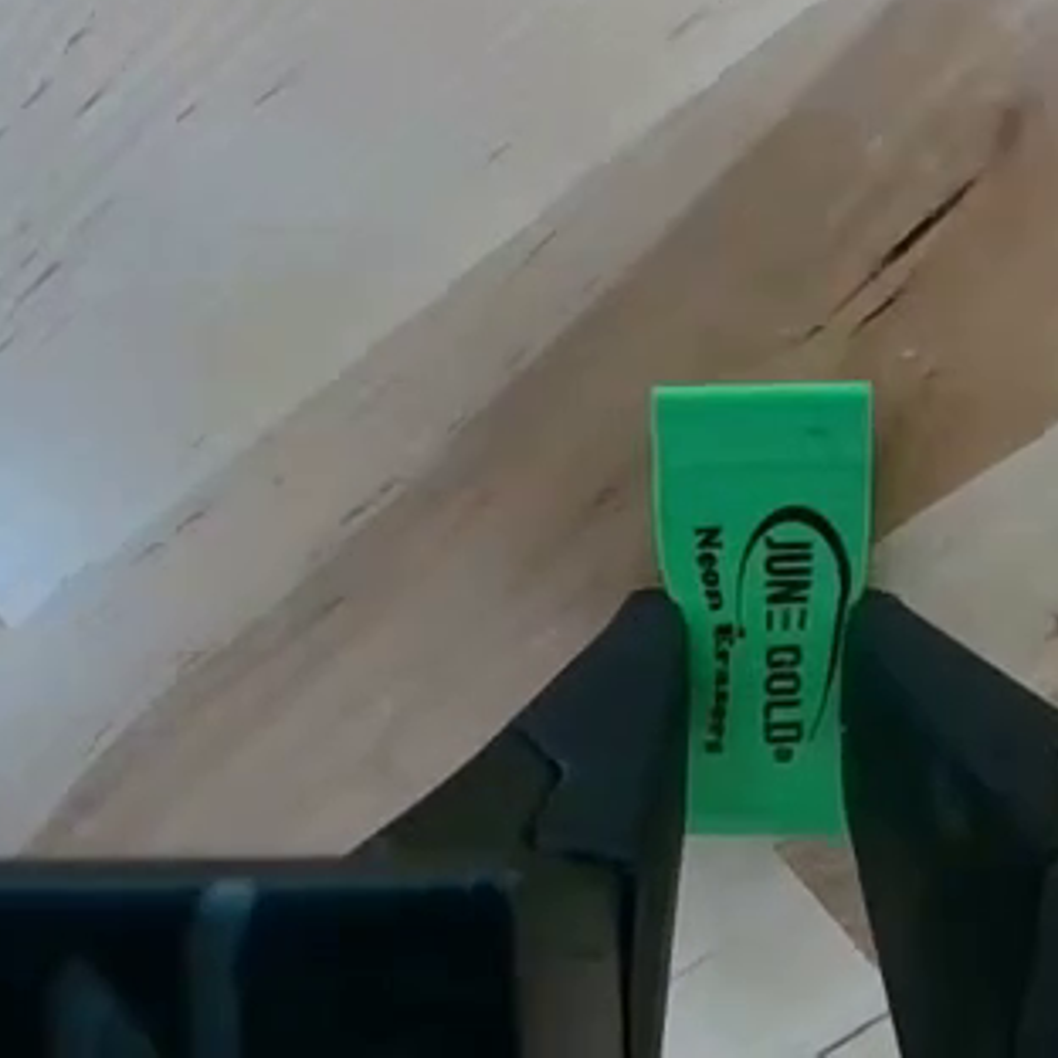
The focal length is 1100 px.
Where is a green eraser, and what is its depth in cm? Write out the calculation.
Pixel: (764, 571)
Edge pixels: (676, 610), (852, 610)
Size in pixels = 852 - 676 = 176 px
Actual size ≈ 1.6 cm
Distance from the camera = focal length * actual size / size in pixels = 1100 * 1.6 / 176 = 10.0 cm
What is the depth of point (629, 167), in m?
0.09
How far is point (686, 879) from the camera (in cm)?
11.6
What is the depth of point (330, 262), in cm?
9.5
